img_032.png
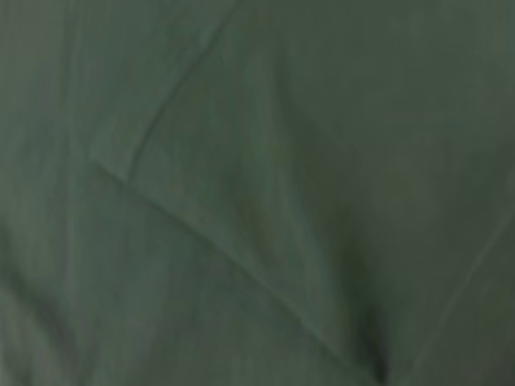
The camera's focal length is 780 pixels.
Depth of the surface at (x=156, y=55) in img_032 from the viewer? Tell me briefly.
Close to 10.4 inches.
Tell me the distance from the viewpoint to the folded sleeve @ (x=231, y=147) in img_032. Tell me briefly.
Roughly 9.6 inches from the viewpoint.
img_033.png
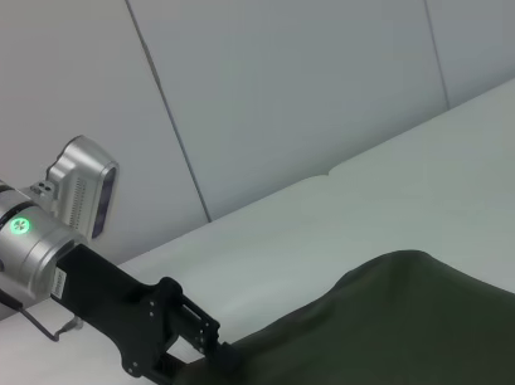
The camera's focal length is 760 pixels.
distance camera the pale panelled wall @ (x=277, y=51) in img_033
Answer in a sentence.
I'd say 37.8 inches.
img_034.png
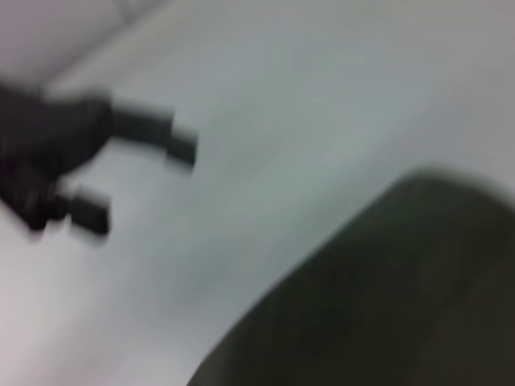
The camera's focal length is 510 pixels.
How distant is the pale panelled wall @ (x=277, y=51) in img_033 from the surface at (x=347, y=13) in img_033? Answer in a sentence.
That's roughly 4.3 inches.
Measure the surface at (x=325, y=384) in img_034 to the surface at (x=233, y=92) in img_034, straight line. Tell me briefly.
About 13.3 inches apart.
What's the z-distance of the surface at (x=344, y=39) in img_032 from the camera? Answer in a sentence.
The surface at (x=344, y=39) in img_032 sits about 9.0 inches away.
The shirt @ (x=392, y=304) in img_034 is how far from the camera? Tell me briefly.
Roughly 12.8 inches.
